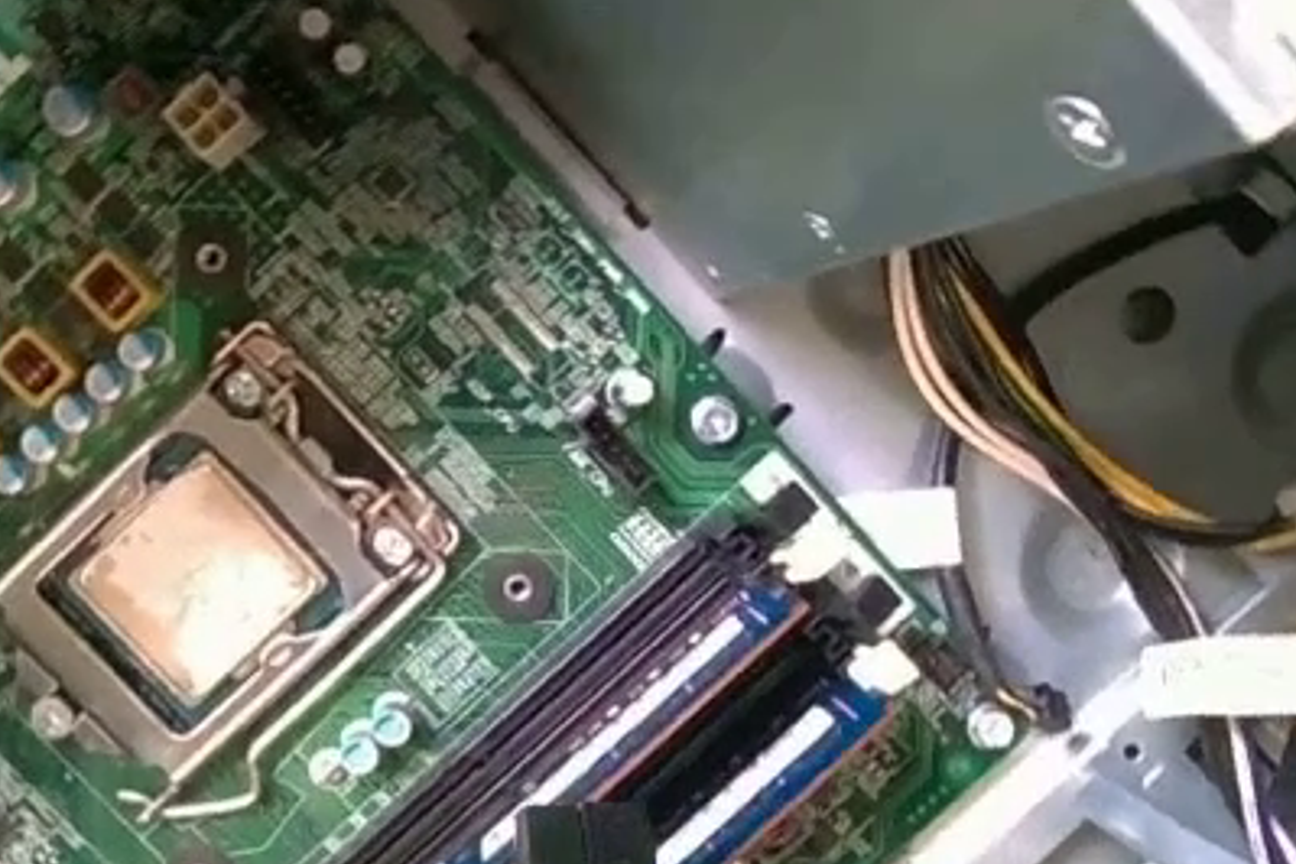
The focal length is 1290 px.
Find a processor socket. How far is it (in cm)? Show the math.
Location: (258, 547)
Opposite edges: (82, 715), (369, 428)
Apparent size = sqrt((369 - 82)^2 + (715 - 428)^2) = 406 px
Actual size: about 6.8 cm
Distance from the camera = focal length * actual size / apparent size = 1290 * 6.8 / 406 = 21.6 cm
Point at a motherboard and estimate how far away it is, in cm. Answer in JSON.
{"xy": [112, 482], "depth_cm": 21.2}
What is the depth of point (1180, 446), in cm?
23.0
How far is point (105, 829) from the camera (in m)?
0.222
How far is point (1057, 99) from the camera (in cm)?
8.7
